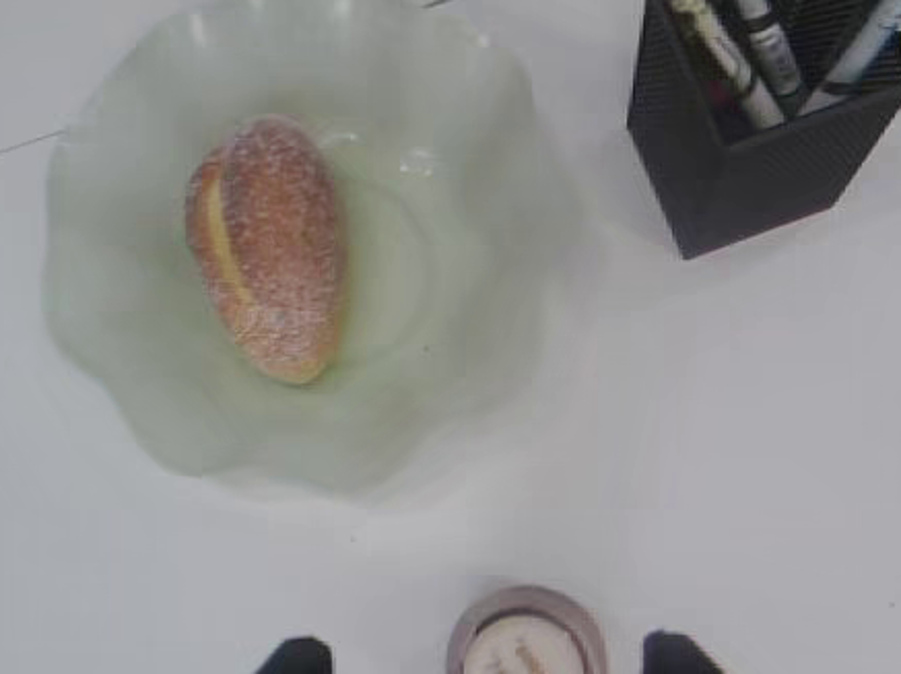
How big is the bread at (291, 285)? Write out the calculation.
Actual size ≈ 9.9 cm
Edge pixels: (230, 140), (325, 366)
Size in the image = √((325 - 230)² + (366 - 140)²) = 245 px
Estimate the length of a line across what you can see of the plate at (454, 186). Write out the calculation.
Actual size ≈ 21.6 cm
Edge pixels: (47, 202), (558, 259)
Size in the image = √((558 - 47)² + (259 - 202)²) = 514 px
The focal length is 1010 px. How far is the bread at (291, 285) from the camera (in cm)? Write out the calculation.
Depth = focal length · actual size / size in the image = 1010 · 9.9 / 245 = 40.8 cm
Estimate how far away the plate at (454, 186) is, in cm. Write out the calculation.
Depth = focal length · actual size / size in the image = 1010 · 21.6 / 514 = 42.4 cm
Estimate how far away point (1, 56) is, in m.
0.497
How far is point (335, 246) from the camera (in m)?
0.411
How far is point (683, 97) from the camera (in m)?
0.373
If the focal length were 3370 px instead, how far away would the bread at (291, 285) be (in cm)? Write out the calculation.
Depth = focal length · actual size / size in the image = 3370 · 9.9 / 245 = 136.2 cm
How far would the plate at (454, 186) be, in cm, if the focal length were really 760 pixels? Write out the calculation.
Depth = focal length · actual size / size in the image = 760 · 21.6 / 514 = 31.9 cm
